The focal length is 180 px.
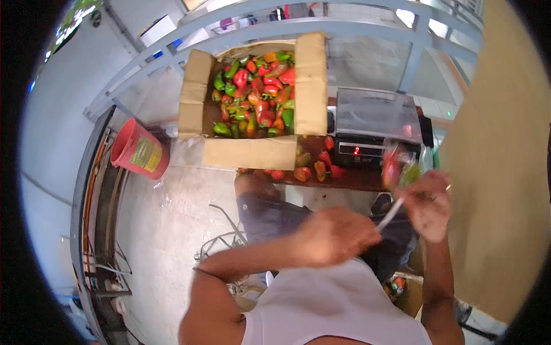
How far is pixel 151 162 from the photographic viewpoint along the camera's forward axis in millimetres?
1301

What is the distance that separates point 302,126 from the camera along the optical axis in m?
0.443

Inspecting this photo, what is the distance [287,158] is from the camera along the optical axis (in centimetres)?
44.9

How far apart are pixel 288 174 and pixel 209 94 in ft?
1.394

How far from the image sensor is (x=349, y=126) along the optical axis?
608 mm

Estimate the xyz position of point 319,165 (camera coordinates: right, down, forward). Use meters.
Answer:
(0.101, 0.006, 0.645)

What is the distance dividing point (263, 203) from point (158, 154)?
145.9cm

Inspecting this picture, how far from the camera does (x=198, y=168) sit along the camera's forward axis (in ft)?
4.485

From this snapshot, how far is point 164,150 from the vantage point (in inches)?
56.50

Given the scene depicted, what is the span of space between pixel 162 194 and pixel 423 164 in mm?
1959

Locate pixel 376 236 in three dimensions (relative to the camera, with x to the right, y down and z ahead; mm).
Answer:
(112, 97, 201)

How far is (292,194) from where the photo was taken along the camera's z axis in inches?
43.14

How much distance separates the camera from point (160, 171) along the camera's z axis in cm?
145.7

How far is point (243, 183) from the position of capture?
0.631m

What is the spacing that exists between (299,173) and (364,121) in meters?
0.310

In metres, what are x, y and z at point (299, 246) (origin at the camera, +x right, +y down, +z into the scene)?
(0.010, 0.116, 0.226)
